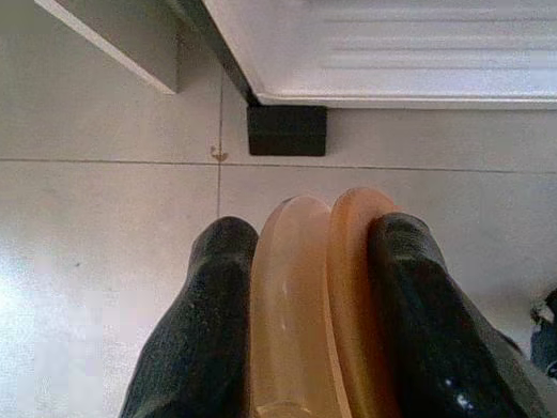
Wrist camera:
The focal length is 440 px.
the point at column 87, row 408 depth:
27.9 inches
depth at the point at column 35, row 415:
28.3 inches
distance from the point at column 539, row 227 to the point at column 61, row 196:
29.3 inches
